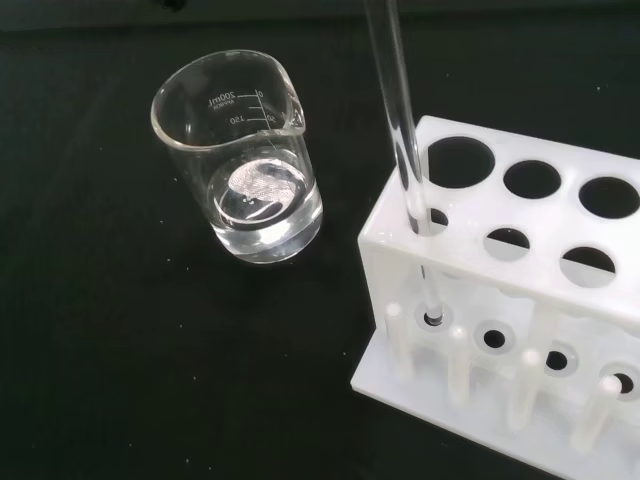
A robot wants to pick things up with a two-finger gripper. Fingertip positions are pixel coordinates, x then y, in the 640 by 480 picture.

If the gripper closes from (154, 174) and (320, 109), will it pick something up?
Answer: Yes

